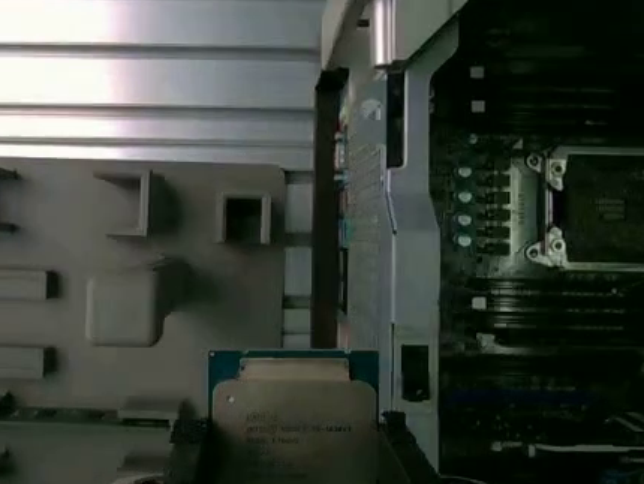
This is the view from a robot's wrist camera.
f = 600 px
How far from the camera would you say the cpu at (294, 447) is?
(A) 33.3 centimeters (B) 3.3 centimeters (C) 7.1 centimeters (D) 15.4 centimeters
D
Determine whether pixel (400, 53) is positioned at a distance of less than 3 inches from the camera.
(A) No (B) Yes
A
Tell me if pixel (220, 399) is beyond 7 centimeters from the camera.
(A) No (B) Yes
B
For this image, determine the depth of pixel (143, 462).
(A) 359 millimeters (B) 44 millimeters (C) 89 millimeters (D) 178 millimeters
A
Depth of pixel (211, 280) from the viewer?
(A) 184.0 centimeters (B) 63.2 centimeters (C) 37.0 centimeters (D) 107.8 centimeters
C
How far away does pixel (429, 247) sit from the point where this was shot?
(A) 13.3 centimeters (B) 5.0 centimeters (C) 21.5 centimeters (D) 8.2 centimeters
C
